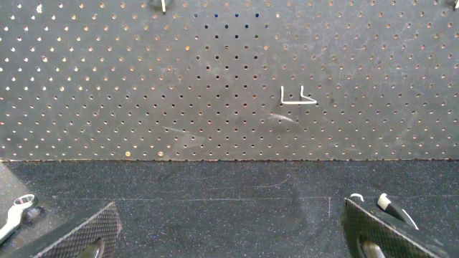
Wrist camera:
To reach the pegboard seen at x=136, y=82, which way would the silver wrench seen at x=26, y=203 need to slide across the image, right or left?
[a] right [b] left
Answer: [a] right
Is advancing the gripper 170 millimetres too little to take its fingertips up to the pegboard seen at x=136, y=82?
[a] Yes [b] No
Answer: [a] Yes
Which is it in the photo: is the silver wrench seen at x=26, y=203 up or down from the pegboard seen at x=136, y=82?
[a] up [b] down
Answer: [b] down
